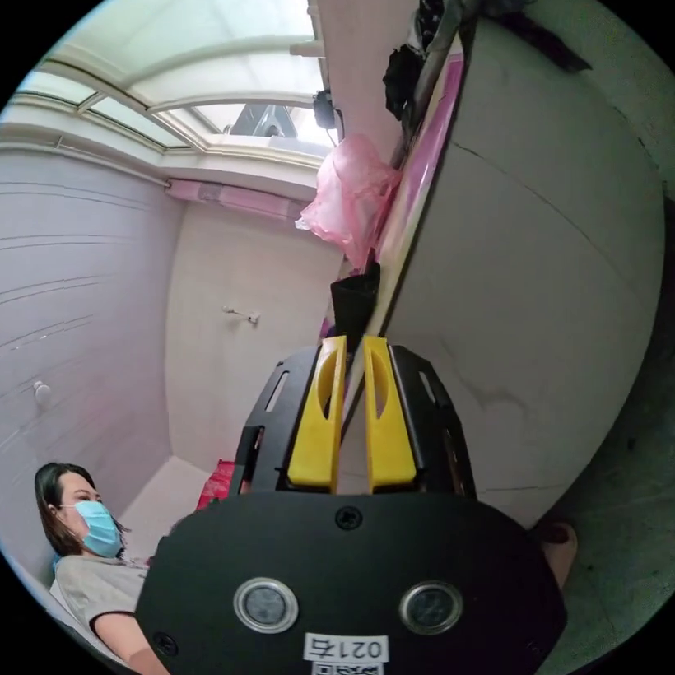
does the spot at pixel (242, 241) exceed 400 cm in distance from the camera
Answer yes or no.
no

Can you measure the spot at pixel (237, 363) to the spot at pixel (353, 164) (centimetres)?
264.1 cm

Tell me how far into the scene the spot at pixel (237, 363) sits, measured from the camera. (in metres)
2.754 m

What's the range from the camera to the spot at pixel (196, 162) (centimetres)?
145.6 cm

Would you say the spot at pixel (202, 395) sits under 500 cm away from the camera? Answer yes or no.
yes

